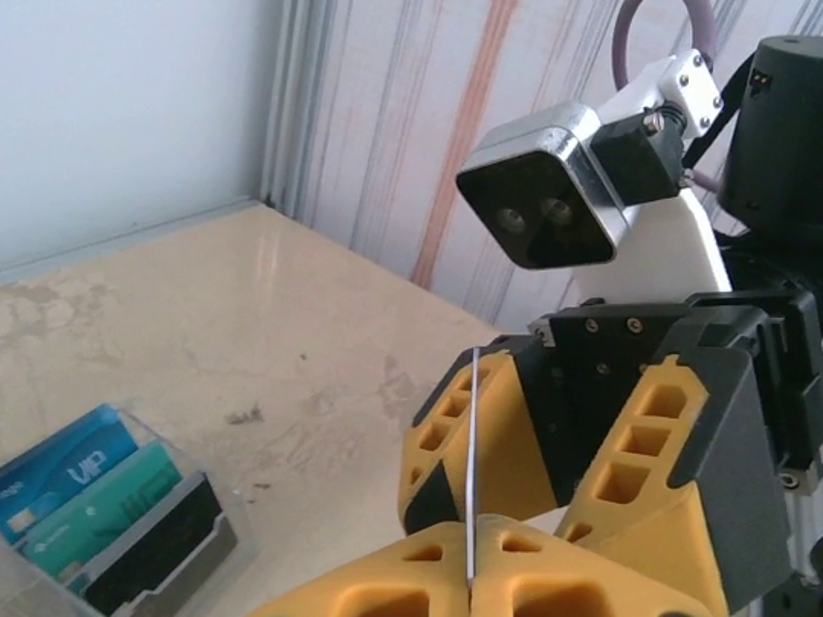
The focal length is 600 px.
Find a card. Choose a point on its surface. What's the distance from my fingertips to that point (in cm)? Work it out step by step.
Where the fingertips would meet: at (467, 544), depth ≈ 9.4 cm
Card: at (96, 515), depth ≈ 33.5 cm
Forward = object depth - fingertip depth = 33.5 - 9.4 = 24.1 cm
Right of the fingertips ≈ -20.9 cm
Down from the fingertips ≈ 7.2 cm
Total distance = √(forward² + right² + down²) = √(24.1² + (-20.9)² + 7.2²) = 32.7 cm
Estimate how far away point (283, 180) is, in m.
0.867
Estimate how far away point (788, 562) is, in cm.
14.5
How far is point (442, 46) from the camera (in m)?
0.706
